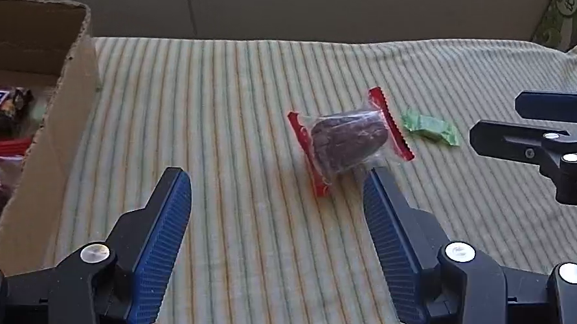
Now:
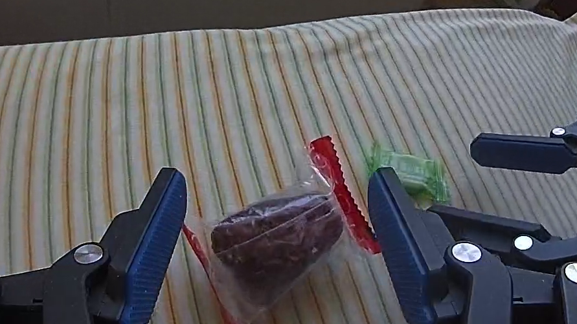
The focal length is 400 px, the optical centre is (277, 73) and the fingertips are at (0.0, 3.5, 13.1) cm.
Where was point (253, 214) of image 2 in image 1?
[336, 117]
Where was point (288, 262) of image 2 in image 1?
[356, 144]
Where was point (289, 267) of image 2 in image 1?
[357, 147]
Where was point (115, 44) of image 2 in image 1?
[239, 42]
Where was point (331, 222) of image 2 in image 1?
[379, 126]
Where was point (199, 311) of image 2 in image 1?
[297, 181]
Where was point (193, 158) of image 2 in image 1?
[295, 107]
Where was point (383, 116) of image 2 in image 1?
[415, 97]
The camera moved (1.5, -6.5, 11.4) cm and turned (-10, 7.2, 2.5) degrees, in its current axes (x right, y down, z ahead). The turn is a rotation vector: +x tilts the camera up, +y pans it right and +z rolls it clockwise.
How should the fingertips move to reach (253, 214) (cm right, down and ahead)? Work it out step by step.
Same point in image 1: (336, 117)
Lens distortion: small
Without the rotation = (336, 117) rotated by (10, -7.2, -2.5) degrees = (285, 45)
Disparity in y = 45 - 214 = -169 px
Pixels from centre = 45 - 73 = -28 px
Depth = (focal length × move down - pixels from centre × move ahead) / disparity = (400 × (-6.5) - (-28) × 11.4) / (-169) = (-2600 - (-319.2)) / (-169) = -2280.8 / (-169) = 13.5 cm
Right of the camera ≈ -0.8 cm
Down from the camera ≈ 5.0 cm
Offset = (right, down, depth) - fingertips = (-0.8, 5.0, 13.5) - (0.0, 3.5, 13.1) = (-0.8, 1.5, 0.4) cm
Would closing now pinch that exact spot? maybe
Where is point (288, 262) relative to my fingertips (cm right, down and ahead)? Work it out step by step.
Same point in image 1: (356, 144)
Lens distortion: large, but it mostly cancels out here
Without the rotation = (356, 144) rotated by (10, -7.2, -2.5) degrees = (305, 70)
Disparity in y = 70 - 262 = -192 px
Pixels from centre = 70 - 73 = -3 px
Depth = (focal length × move down - pixels from centre × move ahead) / disparity = (400 × (-6.5) - (-3) × 11.4) / (-192) = (-2600 - (-34.2)) / (-192) = -2565.8 / (-192) = 13.4 cm
Right of the camera ≈ 0.4 cm
Down from the camera ≈ 6.9 cm
Offset = (right, down, depth) - fingertips = (0.4, 6.9, 13.4) - (0.0, 3.5, 13.1) = (0.4, 3.4, 0.3) cm
Would closing now pinch that exact spot? no
